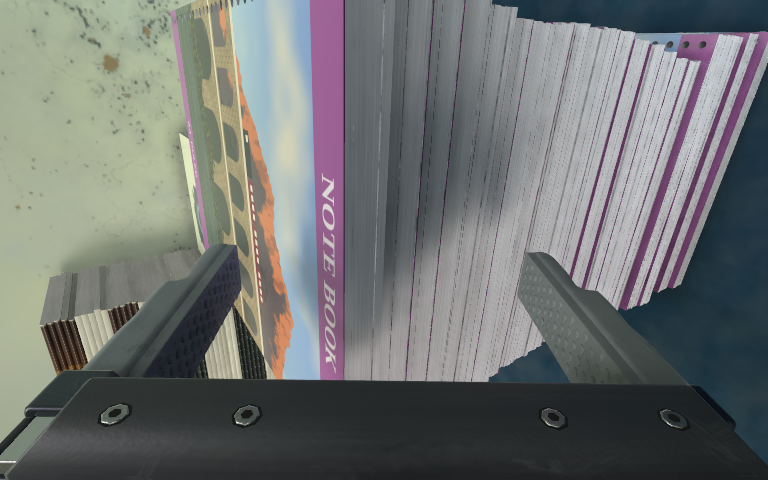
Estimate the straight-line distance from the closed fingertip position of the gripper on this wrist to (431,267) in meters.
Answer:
0.024

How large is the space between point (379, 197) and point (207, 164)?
21.9cm

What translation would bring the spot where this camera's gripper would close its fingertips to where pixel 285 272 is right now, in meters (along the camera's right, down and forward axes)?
(-0.046, 0.003, 0.033)

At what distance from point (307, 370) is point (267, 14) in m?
0.153

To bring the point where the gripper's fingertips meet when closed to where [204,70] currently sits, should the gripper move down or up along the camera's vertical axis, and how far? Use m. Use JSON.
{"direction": "up", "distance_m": 0.118}

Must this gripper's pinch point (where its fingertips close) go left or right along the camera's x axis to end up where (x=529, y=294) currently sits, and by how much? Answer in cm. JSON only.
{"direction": "right", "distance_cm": 5.5}

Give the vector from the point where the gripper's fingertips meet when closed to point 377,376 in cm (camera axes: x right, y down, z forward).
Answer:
(-0.2, 4.4, 0.6)

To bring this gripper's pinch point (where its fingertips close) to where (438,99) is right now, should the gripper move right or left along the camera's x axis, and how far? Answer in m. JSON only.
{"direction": "right", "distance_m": 0.020}

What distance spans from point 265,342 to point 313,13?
0.196 m

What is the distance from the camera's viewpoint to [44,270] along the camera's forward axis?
889mm

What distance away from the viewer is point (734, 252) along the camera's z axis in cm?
34.4

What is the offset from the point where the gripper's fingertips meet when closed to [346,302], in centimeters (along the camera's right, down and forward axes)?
(-1.3, 1.0, -1.7)

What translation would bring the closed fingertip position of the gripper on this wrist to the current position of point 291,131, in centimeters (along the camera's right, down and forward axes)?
(-3.4, -5.3, -0.7)

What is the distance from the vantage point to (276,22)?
0.488 ft

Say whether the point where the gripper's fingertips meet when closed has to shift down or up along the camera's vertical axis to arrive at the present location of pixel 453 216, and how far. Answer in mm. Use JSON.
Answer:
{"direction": "up", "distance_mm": 22}

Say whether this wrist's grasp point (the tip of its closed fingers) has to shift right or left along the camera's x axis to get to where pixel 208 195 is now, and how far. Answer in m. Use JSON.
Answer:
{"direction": "left", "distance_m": 0.140}

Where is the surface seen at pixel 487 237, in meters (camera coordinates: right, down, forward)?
(0.052, -0.001, 0.208)

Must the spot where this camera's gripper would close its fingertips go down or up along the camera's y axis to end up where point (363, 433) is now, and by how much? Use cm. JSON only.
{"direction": "down", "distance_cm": 1.8}

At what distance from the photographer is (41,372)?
0.970 meters

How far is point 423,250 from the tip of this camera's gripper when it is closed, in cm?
1.9
